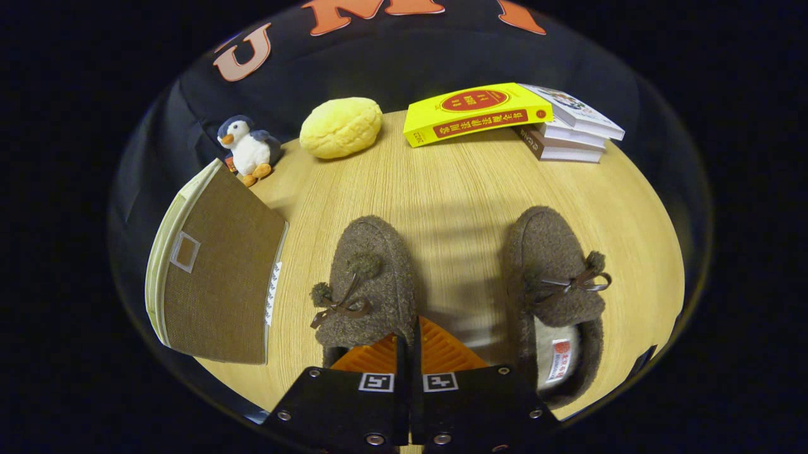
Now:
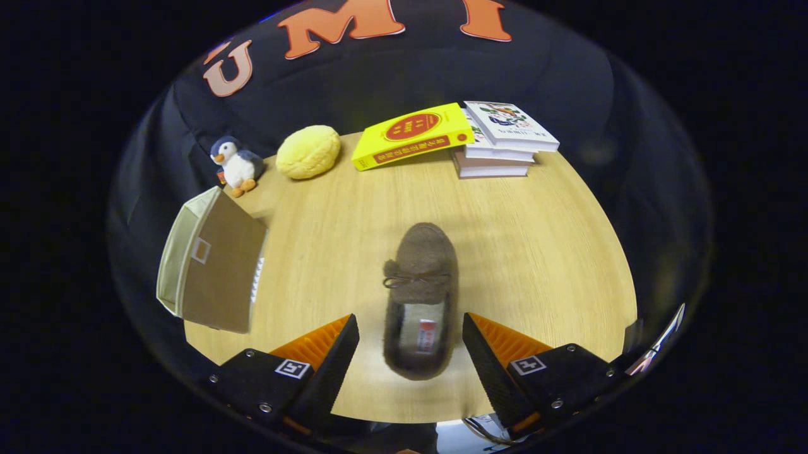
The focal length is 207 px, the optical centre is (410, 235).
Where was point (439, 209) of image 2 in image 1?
[530, 193]
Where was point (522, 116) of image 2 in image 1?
[580, 103]
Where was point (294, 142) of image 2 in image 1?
[326, 111]
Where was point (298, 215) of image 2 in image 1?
[332, 202]
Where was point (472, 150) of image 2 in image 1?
[551, 129]
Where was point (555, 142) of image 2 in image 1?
[622, 131]
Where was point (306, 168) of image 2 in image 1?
[341, 142]
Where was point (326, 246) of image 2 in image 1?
hidden
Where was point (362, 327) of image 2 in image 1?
hidden
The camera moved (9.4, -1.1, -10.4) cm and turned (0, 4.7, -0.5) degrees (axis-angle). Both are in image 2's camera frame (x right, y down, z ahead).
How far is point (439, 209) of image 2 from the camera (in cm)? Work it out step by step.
Match in image 1: (530, 193)
Lens distortion: too large to triangulate
Depth ~ 36.0 cm
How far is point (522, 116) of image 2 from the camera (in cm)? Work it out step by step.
Match in image 1: (580, 103)
Lens distortion: too large to triangulate
Depth ~ 37.6 cm
